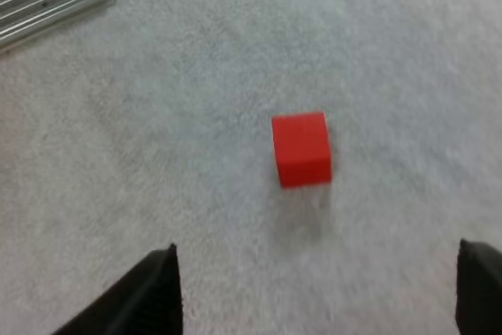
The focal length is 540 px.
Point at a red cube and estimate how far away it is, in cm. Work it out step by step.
Pixel: (301, 142)
Edges: (298, 114), (305, 184)
Size in pixels = sqrt((305 - 298)^2 + (184 - 114)^2) = 70 px
Real size: about 5.3 cm
Distance = focal length * real size / size in pixels = 540 * 5.3 / 70 = 40.9 cm
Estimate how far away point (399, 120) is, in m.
0.43
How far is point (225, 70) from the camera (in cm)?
47.3
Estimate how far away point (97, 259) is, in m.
0.39
